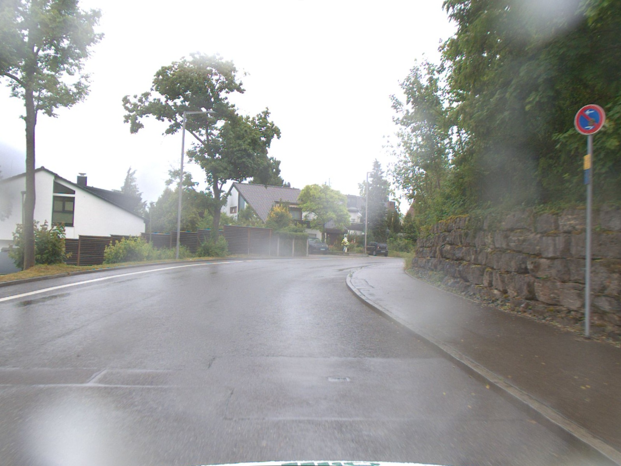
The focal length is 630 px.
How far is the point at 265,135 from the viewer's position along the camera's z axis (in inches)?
1657

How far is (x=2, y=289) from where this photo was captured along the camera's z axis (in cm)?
1569

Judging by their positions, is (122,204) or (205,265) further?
(122,204)

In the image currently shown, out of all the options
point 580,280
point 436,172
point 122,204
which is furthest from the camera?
point 122,204

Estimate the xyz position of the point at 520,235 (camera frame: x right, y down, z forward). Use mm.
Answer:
(4367, 40, 13138)

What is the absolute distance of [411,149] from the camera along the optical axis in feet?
93.9

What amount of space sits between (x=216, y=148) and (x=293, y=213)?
20.1 meters

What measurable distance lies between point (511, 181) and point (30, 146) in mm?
15628

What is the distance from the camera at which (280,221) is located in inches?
2270

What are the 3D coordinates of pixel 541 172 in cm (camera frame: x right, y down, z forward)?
(499, -125, 1364)

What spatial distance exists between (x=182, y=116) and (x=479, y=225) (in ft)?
89.7

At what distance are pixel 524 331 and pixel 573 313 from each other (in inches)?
46.0

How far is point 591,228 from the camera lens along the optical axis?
10528 mm

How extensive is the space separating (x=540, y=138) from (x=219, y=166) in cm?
2531

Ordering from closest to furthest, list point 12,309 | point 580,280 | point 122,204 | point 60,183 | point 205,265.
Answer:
point 580,280, point 12,309, point 205,265, point 60,183, point 122,204

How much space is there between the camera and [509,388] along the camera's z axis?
6.18 meters

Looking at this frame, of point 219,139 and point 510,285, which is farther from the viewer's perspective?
point 219,139

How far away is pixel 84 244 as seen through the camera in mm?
41759

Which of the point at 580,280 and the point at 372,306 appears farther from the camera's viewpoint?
the point at 372,306

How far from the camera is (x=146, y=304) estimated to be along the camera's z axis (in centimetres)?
1318

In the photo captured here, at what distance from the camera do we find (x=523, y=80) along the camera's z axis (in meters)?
11.4

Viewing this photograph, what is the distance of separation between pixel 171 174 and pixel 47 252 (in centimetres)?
1860

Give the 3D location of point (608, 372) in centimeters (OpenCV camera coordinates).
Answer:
(313, 140, 665)
